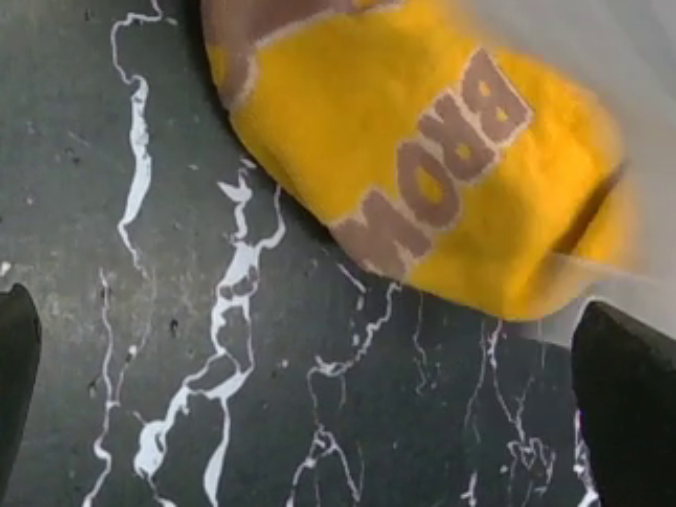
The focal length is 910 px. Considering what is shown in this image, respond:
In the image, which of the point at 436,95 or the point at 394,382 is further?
the point at 394,382

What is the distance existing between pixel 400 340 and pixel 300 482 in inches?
2.70

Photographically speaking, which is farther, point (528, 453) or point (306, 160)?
point (528, 453)

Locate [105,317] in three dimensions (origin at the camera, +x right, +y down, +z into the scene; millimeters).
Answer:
(-77, 21, 301)

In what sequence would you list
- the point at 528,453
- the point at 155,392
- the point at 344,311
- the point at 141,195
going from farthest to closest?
the point at 528,453 → the point at 344,311 → the point at 155,392 → the point at 141,195

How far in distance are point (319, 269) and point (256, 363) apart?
42mm

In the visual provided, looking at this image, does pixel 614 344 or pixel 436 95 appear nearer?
pixel 614 344

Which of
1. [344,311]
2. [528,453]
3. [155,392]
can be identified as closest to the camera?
[155,392]

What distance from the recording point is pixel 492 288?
0.360m

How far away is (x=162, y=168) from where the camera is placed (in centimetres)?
29.8

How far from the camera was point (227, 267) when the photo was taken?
0.321 metres

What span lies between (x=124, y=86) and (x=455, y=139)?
0.126 m

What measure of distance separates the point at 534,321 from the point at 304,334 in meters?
0.119

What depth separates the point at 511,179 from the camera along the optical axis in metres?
0.360

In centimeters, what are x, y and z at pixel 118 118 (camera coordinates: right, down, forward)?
(-7.1, -4.3, 28.6)

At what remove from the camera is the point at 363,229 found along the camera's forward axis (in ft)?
1.052

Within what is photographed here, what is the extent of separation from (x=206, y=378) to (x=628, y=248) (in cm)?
18.8

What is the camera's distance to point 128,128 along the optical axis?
28.9cm

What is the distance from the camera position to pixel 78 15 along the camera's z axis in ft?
0.890

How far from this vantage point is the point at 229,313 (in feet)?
1.070

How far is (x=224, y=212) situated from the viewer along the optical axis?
31.5cm

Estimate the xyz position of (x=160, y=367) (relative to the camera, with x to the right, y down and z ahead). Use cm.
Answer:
(-6.2, 3.9, 31.6)

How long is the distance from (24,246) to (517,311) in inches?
7.71
